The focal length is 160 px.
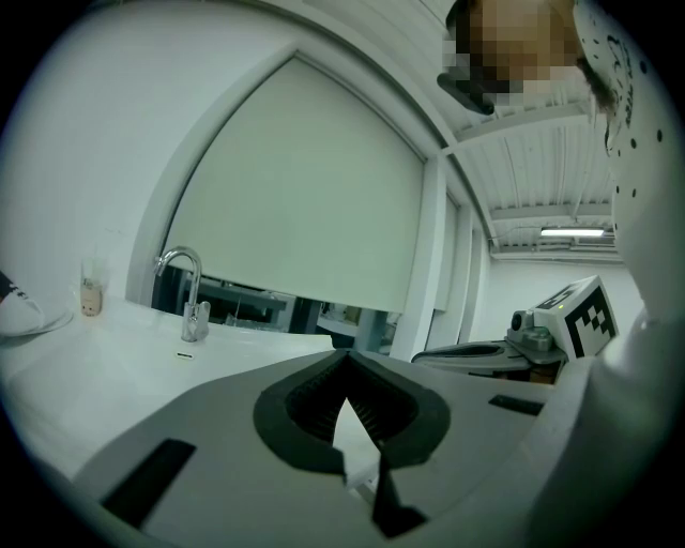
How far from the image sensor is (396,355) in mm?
1231

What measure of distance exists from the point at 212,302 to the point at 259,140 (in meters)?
1.09

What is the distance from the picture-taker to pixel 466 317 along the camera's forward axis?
2273 millimetres

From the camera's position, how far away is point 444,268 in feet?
5.76

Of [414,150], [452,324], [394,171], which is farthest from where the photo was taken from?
[452,324]

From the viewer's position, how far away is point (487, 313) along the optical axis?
2.91 m

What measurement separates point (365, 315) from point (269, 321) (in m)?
0.92

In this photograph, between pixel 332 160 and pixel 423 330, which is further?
pixel 423 330

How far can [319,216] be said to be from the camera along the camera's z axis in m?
0.81

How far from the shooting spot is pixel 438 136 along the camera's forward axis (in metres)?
1.26

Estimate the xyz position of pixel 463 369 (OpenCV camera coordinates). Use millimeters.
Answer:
(104, 84, 109)

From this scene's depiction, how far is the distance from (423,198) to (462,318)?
213.1 centimetres

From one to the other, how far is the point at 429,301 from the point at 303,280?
3.393ft

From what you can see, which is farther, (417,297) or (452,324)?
(452,324)

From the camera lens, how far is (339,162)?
0.86 meters

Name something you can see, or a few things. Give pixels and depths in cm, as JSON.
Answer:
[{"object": "faucet", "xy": [197, 316], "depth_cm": 31.5}]

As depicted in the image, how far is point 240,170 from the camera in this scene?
57.4 centimetres

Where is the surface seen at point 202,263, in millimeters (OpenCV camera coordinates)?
(-573, -38, 530)
